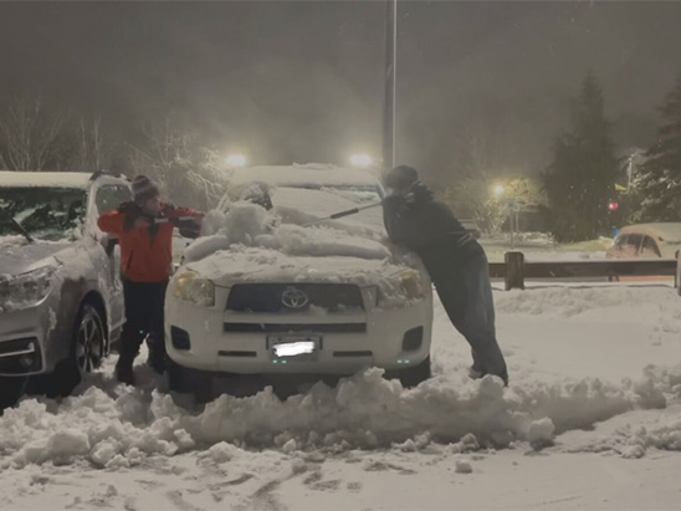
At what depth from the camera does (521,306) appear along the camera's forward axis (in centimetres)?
1041

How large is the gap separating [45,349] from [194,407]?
112cm

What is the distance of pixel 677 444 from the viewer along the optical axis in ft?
15.2

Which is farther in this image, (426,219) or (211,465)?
(426,219)

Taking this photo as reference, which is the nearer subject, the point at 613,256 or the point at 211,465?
the point at 211,465

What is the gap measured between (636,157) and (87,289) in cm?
6637

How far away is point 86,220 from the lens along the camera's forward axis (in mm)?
6269

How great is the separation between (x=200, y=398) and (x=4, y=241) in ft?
7.00

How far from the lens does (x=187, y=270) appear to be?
17.3 feet

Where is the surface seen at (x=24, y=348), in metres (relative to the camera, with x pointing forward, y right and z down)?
(4.99, -2.18, 0.64)

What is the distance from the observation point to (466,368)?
21.9 ft

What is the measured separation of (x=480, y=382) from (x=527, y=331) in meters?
3.93

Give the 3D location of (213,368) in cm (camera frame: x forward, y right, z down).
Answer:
(496, -86, 77)

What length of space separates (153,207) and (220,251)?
79cm

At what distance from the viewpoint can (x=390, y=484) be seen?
160 inches

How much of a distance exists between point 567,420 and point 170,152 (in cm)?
4371

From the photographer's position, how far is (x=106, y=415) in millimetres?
4937

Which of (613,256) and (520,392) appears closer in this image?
(520,392)

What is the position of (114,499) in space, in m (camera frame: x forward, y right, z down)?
(3.77, -1.17, 1.26)

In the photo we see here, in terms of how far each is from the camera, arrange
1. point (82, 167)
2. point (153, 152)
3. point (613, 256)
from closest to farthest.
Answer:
point (613, 256) → point (82, 167) → point (153, 152)

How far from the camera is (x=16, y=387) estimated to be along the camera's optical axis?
544 centimetres

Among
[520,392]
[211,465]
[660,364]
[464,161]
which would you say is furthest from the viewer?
[464,161]

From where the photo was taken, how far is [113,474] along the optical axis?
4103 mm
